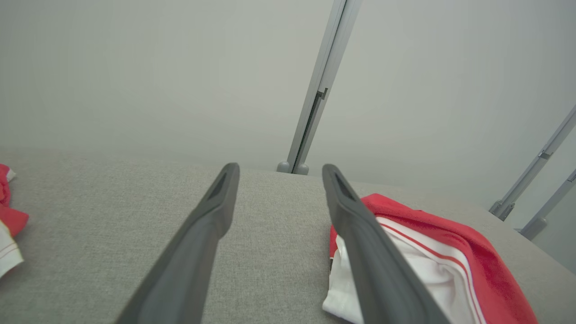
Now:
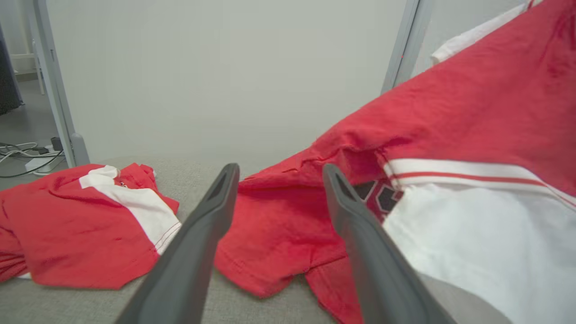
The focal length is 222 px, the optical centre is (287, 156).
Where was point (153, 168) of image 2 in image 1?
[13, 167]
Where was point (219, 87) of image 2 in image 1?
[126, 64]
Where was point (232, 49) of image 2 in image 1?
[142, 21]
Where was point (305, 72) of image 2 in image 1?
[230, 57]
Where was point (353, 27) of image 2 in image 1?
[282, 14]
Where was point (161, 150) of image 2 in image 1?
[53, 137]
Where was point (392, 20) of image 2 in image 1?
[320, 12]
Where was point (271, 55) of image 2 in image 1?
[190, 33]
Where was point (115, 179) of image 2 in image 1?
out of view
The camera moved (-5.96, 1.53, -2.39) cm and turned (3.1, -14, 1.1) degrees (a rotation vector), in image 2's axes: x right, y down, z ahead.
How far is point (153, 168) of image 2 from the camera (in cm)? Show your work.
Match in image 1: (13, 167)
Lens distortion: too large to triangulate
Depth ≈ 38.7 cm
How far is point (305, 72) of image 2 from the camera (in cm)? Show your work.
Match in image 1: (230, 57)
Lens distortion: small
Without the rotation = (230, 57) rotated by (-3.1, 14, -1.1) degrees = (284, 75)
Shift in x = 284 − 305 = -21 px
Pixels from centre = 284 − 287 = -3 px
Depth = (focal length × move right − pixels from centre × move ahead) / shift = (222 × (-5.96) − (-3) × (-2.39)) / (-21) = (-1323.12 − 7.17) / (-21) = -1330.29 / (-21) = 63.3 cm
